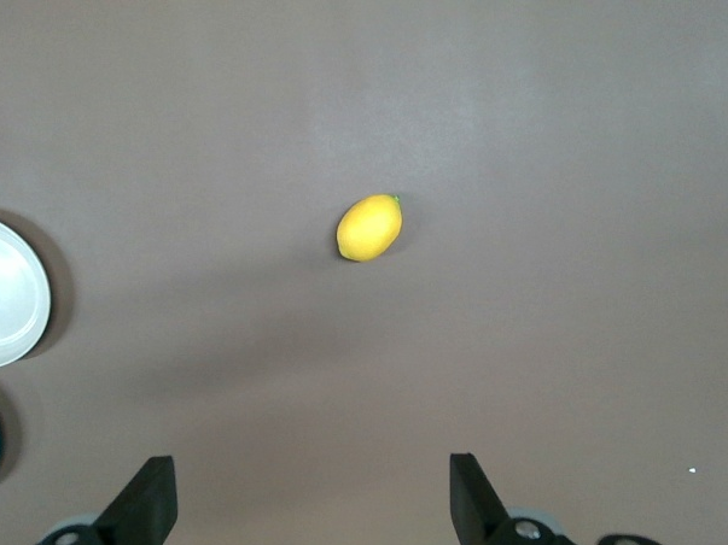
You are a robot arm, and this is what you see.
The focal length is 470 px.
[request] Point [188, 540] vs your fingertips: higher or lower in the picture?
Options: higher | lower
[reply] lower
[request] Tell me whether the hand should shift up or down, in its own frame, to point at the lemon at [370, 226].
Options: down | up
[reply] up
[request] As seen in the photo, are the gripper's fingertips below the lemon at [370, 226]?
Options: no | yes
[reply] yes
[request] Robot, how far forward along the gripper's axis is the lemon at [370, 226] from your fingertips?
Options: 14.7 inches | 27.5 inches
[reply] 14.7 inches
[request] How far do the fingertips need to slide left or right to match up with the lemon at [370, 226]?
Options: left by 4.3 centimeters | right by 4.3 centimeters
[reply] right by 4.3 centimeters
